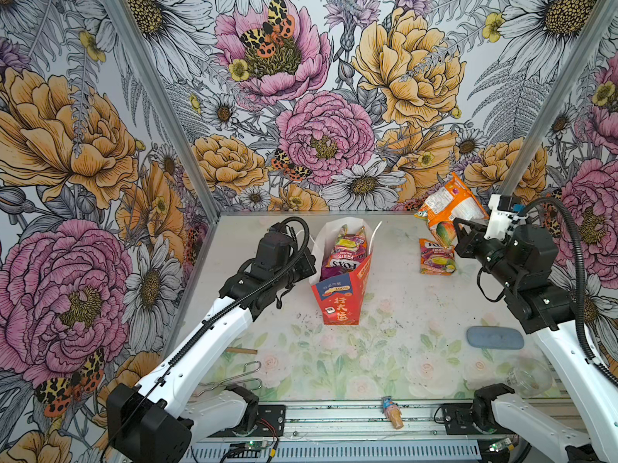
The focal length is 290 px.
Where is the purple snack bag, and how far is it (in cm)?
(326, 271), 89.6 cm
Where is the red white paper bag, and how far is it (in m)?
(340, 299), 0.815 m
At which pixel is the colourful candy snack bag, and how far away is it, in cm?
(349, 250), 85.7 cm
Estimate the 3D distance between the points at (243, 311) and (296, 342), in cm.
43.2
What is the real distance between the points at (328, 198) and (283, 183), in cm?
19.2
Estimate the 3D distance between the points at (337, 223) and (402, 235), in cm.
40.3
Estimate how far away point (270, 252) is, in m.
0.56
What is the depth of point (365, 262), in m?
0.77
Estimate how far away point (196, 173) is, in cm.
108.5
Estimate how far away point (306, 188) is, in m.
1.18
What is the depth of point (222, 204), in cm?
124.5
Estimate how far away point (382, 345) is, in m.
0.89
